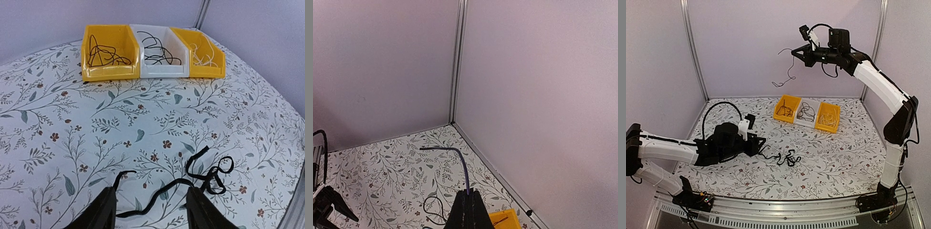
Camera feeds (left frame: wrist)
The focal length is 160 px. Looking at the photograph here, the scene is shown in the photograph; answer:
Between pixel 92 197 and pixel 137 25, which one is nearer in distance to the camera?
pixel 92 197

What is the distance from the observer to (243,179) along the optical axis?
0.837 ft

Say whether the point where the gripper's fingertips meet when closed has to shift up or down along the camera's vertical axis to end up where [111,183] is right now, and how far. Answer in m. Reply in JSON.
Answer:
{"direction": "down", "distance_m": 0.054}

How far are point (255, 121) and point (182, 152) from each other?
0.239 m

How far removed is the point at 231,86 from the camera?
0.441m

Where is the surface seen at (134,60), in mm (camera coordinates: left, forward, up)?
(34, 328, 109)

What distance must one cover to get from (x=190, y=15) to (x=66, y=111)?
73.0cm

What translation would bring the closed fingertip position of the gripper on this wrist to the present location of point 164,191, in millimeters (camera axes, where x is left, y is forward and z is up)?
(-20, 131, -67)

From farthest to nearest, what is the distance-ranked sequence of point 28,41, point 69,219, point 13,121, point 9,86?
1. point 28,41
2. point 9,86
3. point 13,121
4. point 69,219

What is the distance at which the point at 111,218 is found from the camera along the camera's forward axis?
0.087 meters

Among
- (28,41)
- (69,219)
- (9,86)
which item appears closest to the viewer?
(69,219)

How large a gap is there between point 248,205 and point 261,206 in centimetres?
3.7

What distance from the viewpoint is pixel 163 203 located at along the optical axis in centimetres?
21.3

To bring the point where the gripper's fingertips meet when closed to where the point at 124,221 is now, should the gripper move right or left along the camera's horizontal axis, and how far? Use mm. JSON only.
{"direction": "left", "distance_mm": 37}

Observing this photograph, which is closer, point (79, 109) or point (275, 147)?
point (79, 109)

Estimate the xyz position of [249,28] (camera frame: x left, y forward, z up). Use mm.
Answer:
(-425, 546, 360)

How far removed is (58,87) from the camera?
319mm

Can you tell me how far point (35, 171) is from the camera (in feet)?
0.656

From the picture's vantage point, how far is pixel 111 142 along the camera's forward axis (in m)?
0.263

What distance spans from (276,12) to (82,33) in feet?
2.433

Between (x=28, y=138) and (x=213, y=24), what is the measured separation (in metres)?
0.850

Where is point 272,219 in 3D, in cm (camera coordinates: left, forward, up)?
(-23.5, 20.3, -20.7)

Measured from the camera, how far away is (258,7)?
1.558ft

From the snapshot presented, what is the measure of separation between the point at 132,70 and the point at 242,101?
31.0 centimetres

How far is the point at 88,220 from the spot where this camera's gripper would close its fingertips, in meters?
0.046

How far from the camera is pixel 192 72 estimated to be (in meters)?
0.376
